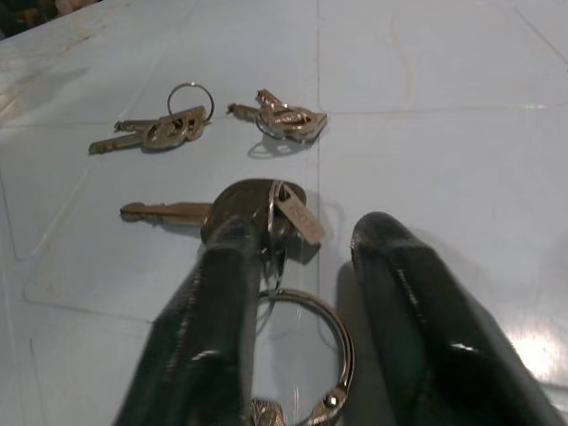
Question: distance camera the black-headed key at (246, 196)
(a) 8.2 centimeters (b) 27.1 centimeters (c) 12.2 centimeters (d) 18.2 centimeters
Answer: c

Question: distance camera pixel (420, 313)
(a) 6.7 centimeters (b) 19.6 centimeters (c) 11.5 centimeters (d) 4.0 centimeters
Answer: a

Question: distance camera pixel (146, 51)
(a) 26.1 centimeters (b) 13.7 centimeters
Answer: a

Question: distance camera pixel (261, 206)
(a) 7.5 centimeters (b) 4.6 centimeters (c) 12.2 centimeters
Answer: c

